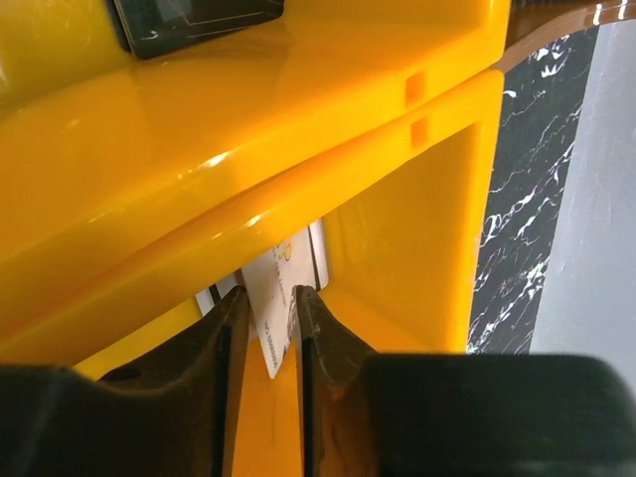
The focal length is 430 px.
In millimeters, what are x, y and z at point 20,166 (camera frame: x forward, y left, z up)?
(69, 50, 12)

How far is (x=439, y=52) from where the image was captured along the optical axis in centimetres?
9.2

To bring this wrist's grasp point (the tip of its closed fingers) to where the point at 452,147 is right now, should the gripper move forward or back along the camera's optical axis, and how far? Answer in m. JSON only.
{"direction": "back", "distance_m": 0.029}

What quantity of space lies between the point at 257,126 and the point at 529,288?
0.476m

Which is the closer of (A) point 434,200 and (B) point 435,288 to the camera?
(A) point 434,200

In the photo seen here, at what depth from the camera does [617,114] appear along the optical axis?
383 mm

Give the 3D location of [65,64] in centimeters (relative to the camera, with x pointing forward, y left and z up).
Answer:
(10.8, 6.6, 4.6)

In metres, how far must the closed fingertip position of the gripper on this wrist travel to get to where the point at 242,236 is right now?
0.080

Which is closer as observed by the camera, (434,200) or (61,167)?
(61,167)

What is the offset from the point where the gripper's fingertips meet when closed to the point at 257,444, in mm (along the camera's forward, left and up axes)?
(3, 5, -54)

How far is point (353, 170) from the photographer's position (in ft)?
0.276

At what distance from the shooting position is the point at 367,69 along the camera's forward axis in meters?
0.086

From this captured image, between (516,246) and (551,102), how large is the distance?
12.9 centimetres

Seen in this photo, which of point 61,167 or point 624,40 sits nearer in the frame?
point 61,167

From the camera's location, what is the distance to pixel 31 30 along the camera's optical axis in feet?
0.331

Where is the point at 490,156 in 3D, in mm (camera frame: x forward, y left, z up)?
(121, -47, 22)

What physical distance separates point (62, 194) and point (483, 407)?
58 mm

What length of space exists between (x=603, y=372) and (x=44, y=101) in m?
0.117

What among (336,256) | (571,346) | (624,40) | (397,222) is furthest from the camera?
(571,346)

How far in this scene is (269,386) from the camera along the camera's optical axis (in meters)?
0.167

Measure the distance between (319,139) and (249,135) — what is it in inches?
0.57

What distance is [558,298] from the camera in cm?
53.8

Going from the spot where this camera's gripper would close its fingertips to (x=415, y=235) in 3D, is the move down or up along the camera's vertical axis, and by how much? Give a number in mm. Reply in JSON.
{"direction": "up", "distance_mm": 20}

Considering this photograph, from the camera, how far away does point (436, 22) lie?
0.104 m

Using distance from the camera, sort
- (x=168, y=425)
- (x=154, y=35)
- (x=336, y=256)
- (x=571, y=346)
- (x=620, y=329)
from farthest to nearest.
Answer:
1. (x=571, y=346)
2. (x=620, y=329)
3. (x=336, y=256)
4. (x=154, y=35)
5. (x=168, y=425)

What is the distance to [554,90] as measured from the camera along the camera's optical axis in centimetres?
32.4

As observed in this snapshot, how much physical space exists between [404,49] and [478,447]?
0.276 ft
